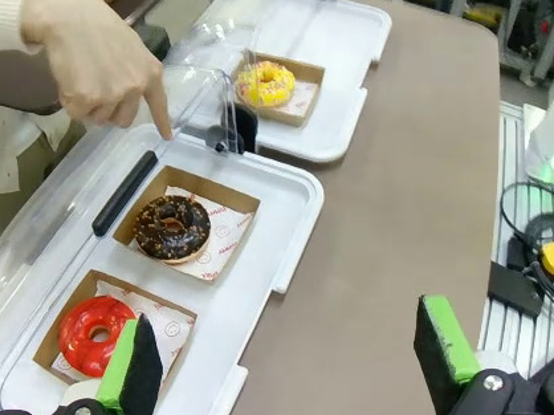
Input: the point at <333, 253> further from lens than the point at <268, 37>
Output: Nope.
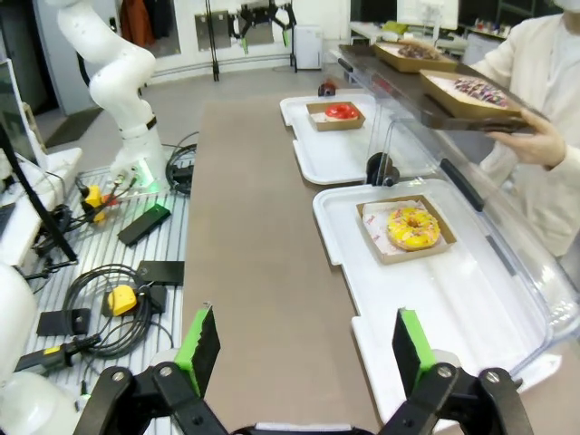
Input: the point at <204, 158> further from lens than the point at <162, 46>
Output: Nope.
